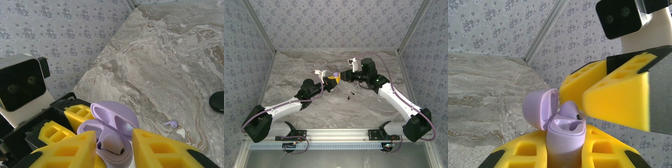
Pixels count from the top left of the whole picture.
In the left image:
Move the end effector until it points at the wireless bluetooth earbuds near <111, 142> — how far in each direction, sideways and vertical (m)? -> Left 0.002 m, then down 0.007 m.
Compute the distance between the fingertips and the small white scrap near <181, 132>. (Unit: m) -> Approximately 0.282 m.
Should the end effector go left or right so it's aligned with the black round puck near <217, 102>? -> Right.
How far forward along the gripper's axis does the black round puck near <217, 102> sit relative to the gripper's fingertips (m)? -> Approximately 0.169 m.
